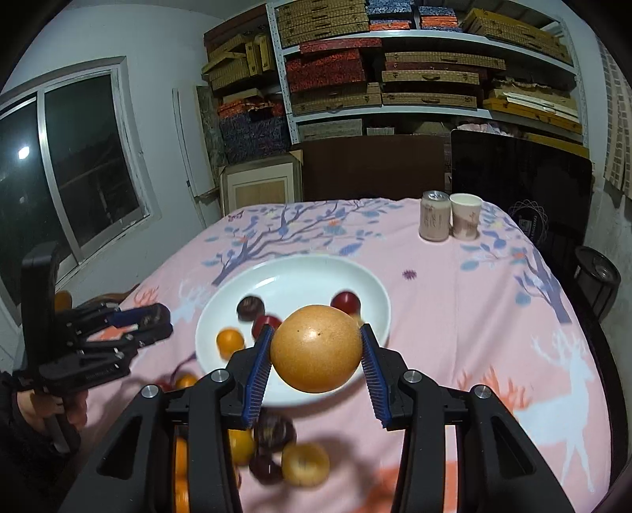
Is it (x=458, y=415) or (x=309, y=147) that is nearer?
(x=458, y=415)

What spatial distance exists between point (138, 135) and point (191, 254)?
113.6cm

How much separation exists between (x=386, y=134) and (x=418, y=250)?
1059 mm

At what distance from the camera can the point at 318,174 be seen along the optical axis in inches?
54.33

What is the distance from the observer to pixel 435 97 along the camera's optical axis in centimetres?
93.0

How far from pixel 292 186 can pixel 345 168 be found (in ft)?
1.102

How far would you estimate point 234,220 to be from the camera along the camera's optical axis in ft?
2.355

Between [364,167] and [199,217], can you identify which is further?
[199,217]

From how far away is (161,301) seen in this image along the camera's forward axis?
15.97 inches

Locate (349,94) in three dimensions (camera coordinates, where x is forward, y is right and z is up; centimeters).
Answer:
(107.4, 17.3, 95.6)

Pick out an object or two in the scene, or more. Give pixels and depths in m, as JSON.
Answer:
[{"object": "round orange fruit", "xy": [316, 347], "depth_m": 0.098}, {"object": "cut-looking yellow fruit", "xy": [304, 464], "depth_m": 0.149}]

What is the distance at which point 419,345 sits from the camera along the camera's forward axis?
26.3 cm

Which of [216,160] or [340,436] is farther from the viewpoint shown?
[216,160]

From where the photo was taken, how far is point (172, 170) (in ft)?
4.179

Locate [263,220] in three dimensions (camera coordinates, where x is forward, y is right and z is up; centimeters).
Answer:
(67.5, -15.5, 13.8)

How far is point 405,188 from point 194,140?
1411 mm

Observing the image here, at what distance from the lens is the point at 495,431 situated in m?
0.044

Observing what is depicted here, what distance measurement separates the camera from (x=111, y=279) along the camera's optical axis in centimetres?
99.3
